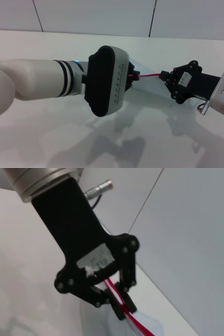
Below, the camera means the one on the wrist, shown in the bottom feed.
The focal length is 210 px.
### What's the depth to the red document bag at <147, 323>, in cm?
~44.0 centimeters

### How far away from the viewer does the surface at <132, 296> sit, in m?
~0.491 meters

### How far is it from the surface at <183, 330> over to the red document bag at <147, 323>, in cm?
~9.6 centimeters

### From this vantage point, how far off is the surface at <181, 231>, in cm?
~50.9 centimeters

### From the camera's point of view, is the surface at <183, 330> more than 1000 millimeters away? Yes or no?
no

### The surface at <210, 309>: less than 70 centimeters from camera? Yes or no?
yes

